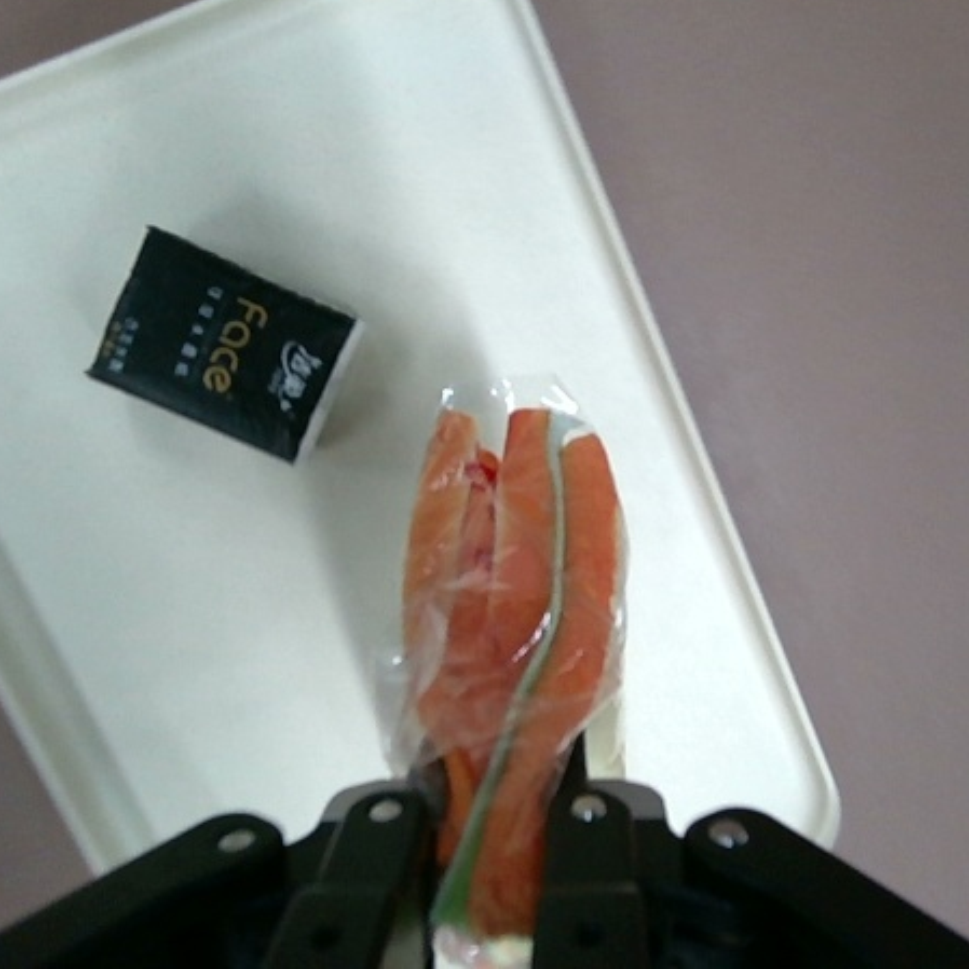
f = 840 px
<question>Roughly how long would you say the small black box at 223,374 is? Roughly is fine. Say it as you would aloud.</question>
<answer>Seven centimetres.</answer>
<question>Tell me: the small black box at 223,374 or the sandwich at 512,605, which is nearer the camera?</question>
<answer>The sandwich.</answer>
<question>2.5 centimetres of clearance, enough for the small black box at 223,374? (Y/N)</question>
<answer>N.</answer>
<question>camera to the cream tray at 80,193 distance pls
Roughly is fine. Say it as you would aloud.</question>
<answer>Twenty-nine centimetres.</answer>
